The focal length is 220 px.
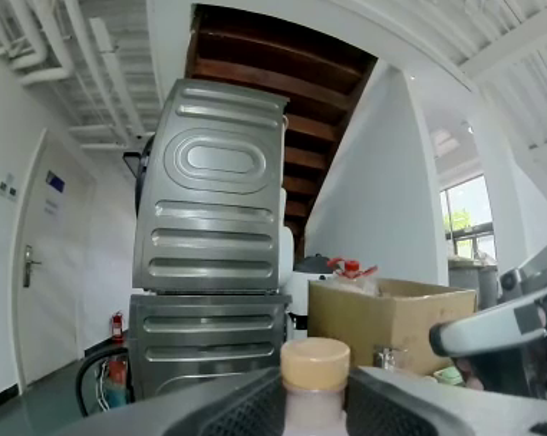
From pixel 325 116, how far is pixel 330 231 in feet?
3.38

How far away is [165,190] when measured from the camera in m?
0.72

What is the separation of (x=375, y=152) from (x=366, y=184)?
0.805ft

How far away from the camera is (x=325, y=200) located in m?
2.25

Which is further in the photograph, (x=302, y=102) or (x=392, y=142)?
(x=302, y=102)

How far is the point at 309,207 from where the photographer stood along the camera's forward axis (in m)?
2.29

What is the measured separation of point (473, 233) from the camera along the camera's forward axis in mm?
4323

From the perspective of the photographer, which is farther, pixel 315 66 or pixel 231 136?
pixel 315 66

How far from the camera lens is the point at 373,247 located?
139.2cm

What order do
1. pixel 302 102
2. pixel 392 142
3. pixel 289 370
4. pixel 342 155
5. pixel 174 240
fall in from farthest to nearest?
1. pixel 342 155
2. pixel 302 102
3. pixel 392 142
4. pixel 174 240
5. pixel 289 370

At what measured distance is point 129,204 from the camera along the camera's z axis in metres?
3.25

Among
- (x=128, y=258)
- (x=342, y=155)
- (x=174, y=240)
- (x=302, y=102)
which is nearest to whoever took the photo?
(x=174, y=240)

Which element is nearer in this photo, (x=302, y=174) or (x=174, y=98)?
(x=174, y=98)

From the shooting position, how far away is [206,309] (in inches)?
24.96

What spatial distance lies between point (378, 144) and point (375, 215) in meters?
0.55

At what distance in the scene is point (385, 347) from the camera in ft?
1.37

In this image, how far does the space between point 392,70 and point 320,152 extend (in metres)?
0.90

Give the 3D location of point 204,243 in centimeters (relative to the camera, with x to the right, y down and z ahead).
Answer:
(-22.1, 7.5, 69.5)

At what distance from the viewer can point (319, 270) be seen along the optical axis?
144.8 cm

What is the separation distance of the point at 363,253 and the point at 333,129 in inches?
42.96

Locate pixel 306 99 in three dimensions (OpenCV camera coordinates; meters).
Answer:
(0.221, -0.903, 1.596)

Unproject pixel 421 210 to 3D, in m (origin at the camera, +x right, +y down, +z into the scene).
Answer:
(0.804, -0.076, 1.038)

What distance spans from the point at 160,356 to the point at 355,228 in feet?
5.02
